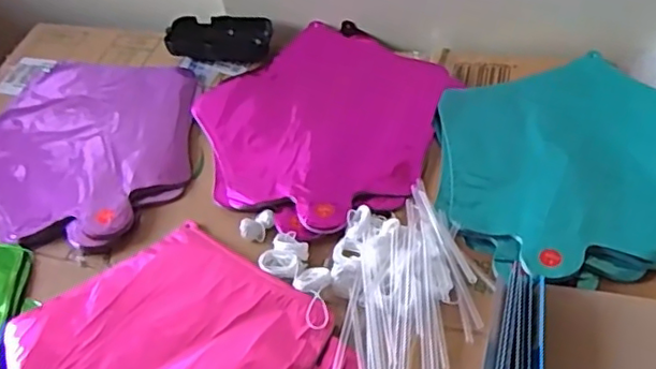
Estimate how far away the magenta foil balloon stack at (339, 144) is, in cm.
60.3
